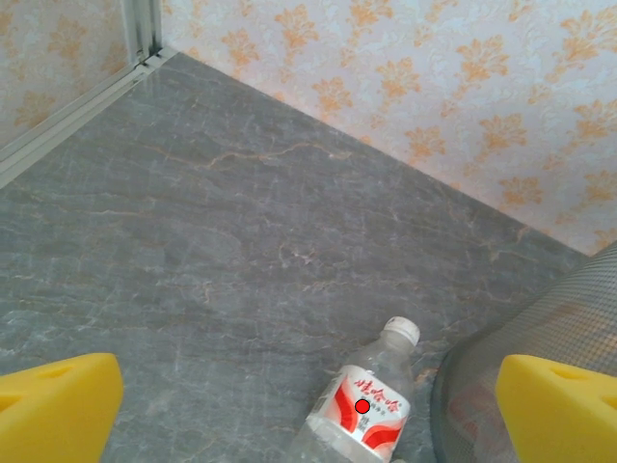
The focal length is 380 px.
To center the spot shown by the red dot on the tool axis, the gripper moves 40 millimeters right and 167 millimeters down.
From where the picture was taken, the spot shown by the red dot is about 281 millimeters away.
